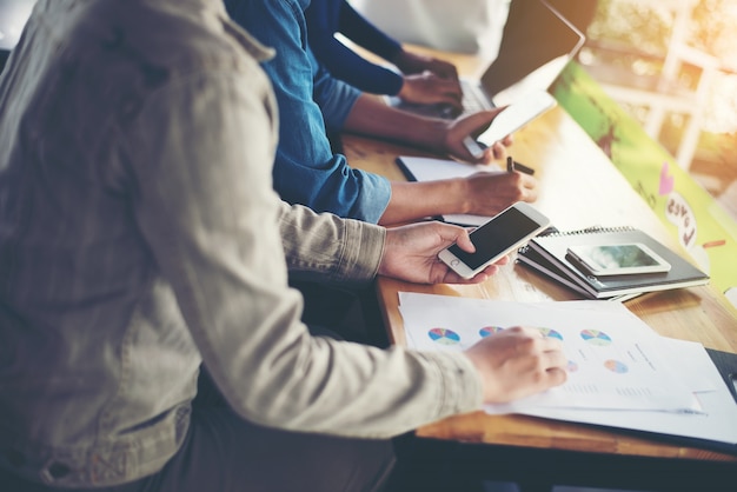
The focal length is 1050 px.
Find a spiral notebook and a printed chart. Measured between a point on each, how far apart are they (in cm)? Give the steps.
Spiral notebook: at (609, 285), depth ≈ 109.0 cm
Printed chart: at (583, 337), depth ≈ 101.3 cm
Gap in the image plane ≈ 6.3 cm
Depth gap = 109.0 - 101.3 = 7.7 cm
Total distance = √(gap in the image plane² + depth gap²) = √(6.3² + 7.7²) = 9.9 cm
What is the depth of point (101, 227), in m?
0.81
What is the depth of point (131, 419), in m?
0.87
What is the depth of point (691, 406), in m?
0.96
